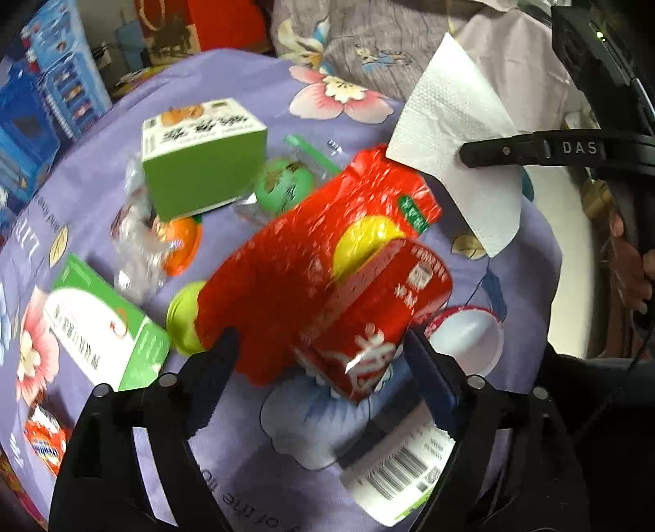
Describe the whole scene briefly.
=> A mix of packaging and small items lies on a purple floral cloth, including a red can, a crumpled red bag, green and white boxes, a cup and a sheet of white paper towel. Black gripper jaws reach in from the bottom, and another black device is at the upper right. Patterned fabric and blue items are visible in the background.
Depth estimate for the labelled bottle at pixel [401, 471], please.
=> 3.6 in
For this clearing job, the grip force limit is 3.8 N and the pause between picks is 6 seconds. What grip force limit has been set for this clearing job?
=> The grip force limit is 3.8 N.
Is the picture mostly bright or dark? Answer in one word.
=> Bright
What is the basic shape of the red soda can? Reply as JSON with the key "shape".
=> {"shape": "cylinder"}
